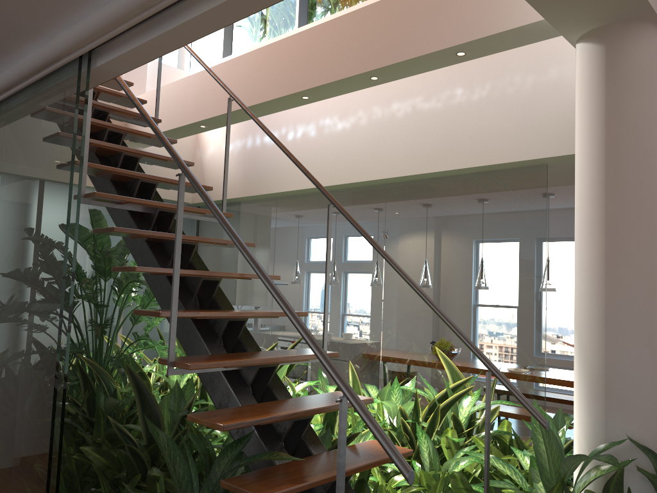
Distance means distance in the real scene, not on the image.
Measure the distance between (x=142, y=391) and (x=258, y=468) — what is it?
0.82 metres

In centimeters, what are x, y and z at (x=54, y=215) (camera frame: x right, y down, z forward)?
(-105, -12, 217)

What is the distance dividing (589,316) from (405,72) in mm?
1706

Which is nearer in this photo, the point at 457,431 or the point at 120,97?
the point at 457,431

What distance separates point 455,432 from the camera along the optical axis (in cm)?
281

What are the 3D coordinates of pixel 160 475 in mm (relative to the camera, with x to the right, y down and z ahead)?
(-640, 869, 2162)

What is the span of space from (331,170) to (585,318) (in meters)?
2.51

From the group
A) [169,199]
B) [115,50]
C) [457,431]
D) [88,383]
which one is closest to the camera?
[115,50]

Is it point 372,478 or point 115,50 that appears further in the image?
point 372,478

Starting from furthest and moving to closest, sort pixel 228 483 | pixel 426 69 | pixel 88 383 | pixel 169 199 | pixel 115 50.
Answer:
1. pixel 169 199
2. pixel 88 383
3. pixel 426 69
4. pixel 115 50
5. pixel 228 483

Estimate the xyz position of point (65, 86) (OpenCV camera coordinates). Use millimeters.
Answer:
(-1020, -621, 2208)

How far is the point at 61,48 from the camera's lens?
6.72 feet

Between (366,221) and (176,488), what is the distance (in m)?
2.79

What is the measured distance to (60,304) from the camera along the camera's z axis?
2.07 m

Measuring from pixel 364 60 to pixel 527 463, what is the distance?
2284 millimetres

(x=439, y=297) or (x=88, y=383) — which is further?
(x=439, y=297)

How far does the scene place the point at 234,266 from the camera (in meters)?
5.36

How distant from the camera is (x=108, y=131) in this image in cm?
323

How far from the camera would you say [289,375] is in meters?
4.74

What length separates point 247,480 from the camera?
69.7 inches

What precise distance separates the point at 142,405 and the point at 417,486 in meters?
1.25

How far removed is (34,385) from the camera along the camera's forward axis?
7.10 feet

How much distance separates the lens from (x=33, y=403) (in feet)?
7.08
